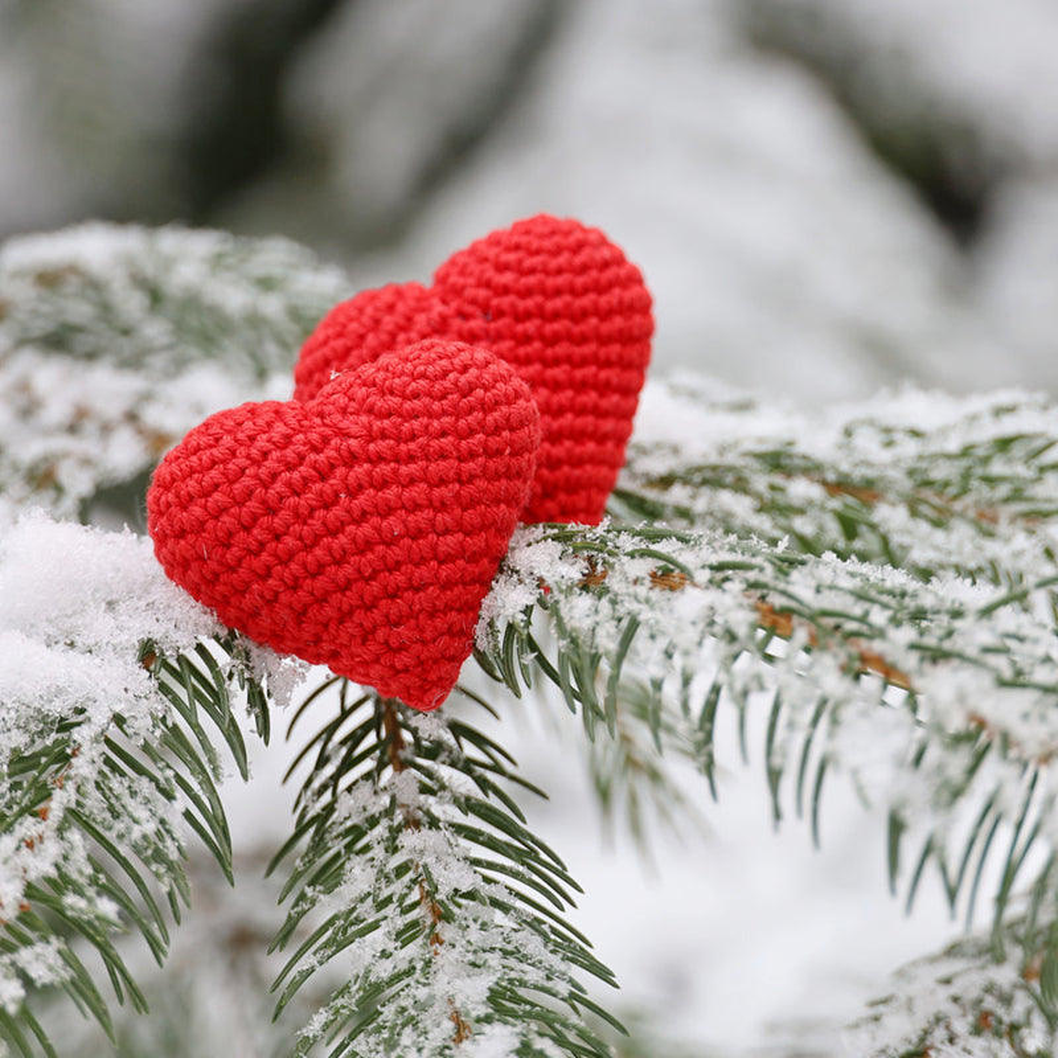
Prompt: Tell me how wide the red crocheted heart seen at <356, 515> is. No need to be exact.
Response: ~6 centimetres

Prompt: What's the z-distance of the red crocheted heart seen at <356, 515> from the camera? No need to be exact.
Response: ~22 centimetres

